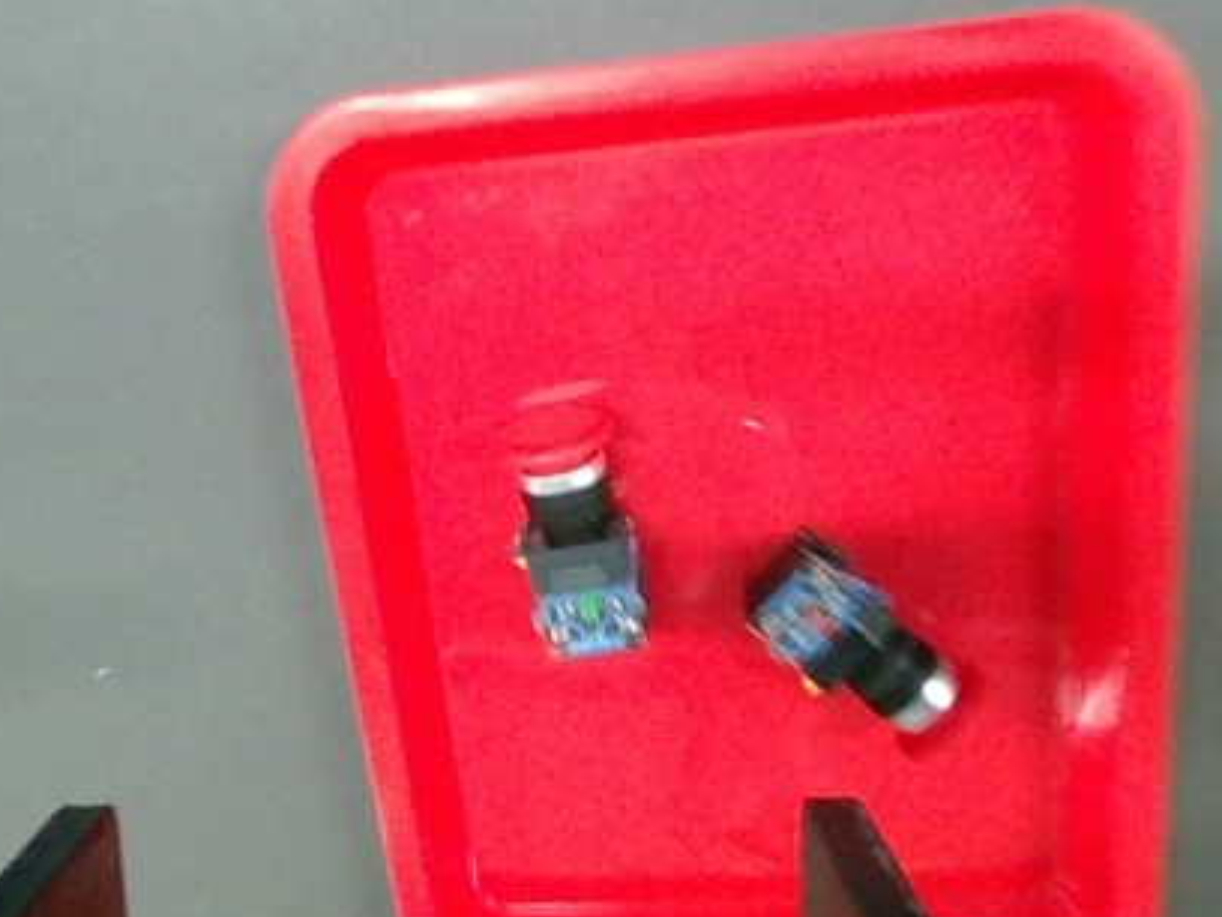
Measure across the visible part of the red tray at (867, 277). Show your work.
Real span ≈ 26.5 cm
Edges: (331, 544), (1180, 494)
Apparent span = √((1180 - 331)² + (544 - 494)²) = 850 px
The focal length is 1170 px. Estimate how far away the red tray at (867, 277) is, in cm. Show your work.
Distance = focal length · real span / apparent span = 1170 · 26.5 / 850 = 36.5 cm
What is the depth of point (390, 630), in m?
0.40
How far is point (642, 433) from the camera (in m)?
0.39
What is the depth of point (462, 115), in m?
0.34
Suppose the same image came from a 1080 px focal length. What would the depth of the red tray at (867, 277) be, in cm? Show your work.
Distance = focal length · real span / apparent span = 1080 · 26.5 / 850 = 33.7 cm
